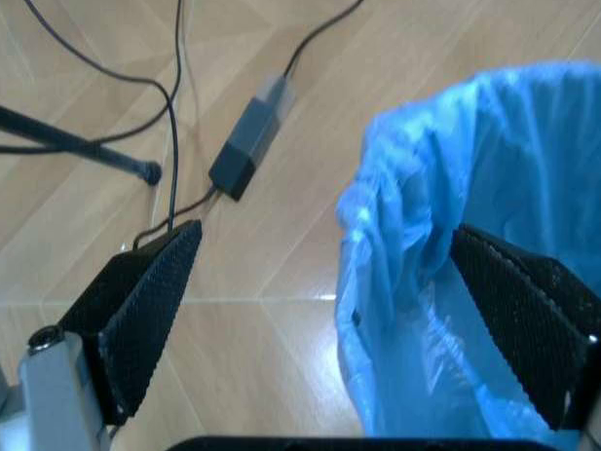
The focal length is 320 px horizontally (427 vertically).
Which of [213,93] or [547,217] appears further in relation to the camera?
[213,93]

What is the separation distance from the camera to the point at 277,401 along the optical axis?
1.306ft

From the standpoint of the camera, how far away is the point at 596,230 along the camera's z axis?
0.227 metres

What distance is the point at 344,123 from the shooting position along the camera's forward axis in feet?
1.621

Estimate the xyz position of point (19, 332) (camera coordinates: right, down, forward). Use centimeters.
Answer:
(-46.4, 13.3, 52.1)

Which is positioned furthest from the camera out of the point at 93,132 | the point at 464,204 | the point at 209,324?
the point at 93,132

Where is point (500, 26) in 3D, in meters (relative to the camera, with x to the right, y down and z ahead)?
(0.305, -0.227, 0.479)

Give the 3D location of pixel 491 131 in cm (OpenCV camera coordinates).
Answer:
(12.7, -4.7, 20.9)

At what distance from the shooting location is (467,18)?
1.632 ft

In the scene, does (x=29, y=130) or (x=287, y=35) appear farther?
(x=287, y=35)

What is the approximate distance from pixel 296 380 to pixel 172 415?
0.577 ft

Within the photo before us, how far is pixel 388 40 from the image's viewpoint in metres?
0.521

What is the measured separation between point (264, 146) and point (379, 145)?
0.337 meters

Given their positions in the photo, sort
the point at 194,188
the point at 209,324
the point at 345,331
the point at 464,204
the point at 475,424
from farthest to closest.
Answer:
1. the point at 194,188
2. the point at 209,324
3. the point at 475,424
4. the point at 464,204
5. the point at 345,331

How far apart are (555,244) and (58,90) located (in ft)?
2.901

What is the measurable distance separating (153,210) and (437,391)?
18.38 inches

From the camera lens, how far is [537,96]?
0.635 ft

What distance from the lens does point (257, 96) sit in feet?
1.728

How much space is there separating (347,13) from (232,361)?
47.4cm

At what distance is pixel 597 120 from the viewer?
0.189 meters

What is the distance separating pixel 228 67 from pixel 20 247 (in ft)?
1.493

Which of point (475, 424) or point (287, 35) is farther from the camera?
point (287, 35)

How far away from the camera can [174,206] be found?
20.62 inches
